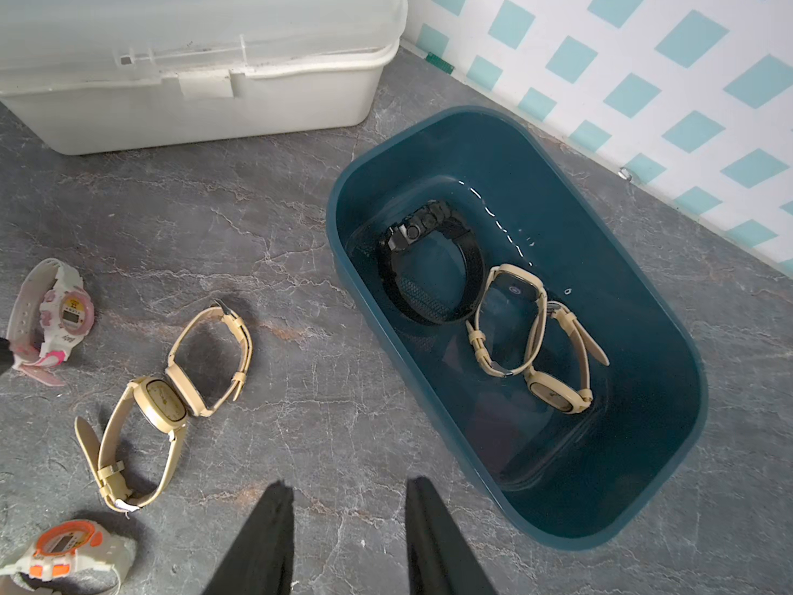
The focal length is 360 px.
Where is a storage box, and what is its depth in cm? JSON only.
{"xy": [121, 70], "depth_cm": 21.2}
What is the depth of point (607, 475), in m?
0.224
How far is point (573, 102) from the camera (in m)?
0.348
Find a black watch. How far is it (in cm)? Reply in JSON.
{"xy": [436, 216], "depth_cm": 24.8}
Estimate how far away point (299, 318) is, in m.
0.265
